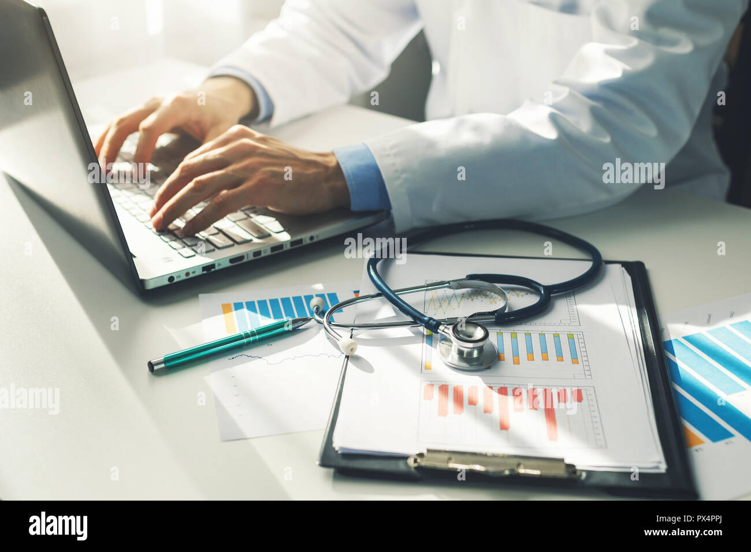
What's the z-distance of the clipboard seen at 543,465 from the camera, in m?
About 0.572 metres
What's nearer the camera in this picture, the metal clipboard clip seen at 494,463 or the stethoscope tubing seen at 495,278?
The metal clipboard clip
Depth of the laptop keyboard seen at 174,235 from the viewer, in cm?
About 81.1 centimetres
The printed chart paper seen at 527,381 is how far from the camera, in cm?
About 64.2 centimetres
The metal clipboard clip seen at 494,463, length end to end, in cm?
About 11.1 centimetres
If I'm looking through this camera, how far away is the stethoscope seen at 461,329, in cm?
About 66.8 centimetres
